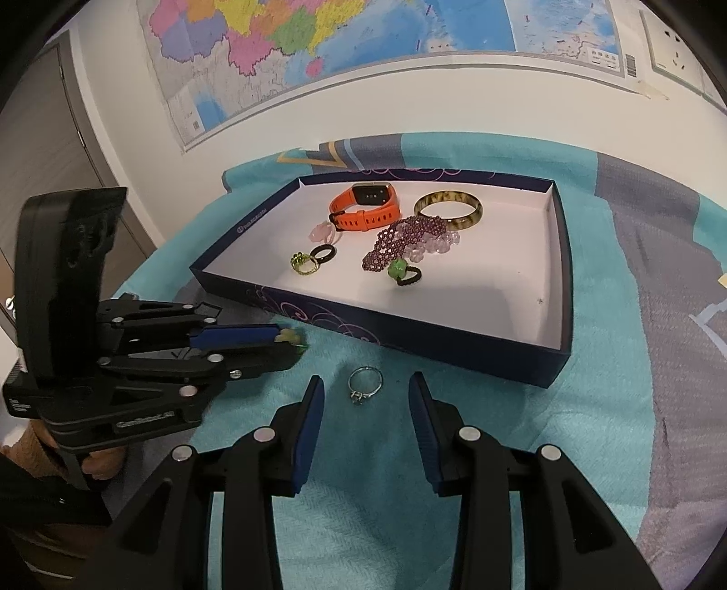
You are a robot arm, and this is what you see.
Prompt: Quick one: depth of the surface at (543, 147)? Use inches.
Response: 9.0 in

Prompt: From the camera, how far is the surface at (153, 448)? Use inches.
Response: 5.5 in

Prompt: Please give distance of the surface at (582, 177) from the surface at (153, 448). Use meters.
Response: 0.481 m

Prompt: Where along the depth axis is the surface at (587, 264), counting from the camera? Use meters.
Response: 0.154 m

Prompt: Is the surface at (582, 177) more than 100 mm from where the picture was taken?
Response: yes

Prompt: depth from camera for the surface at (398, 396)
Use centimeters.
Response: 13.4 cm

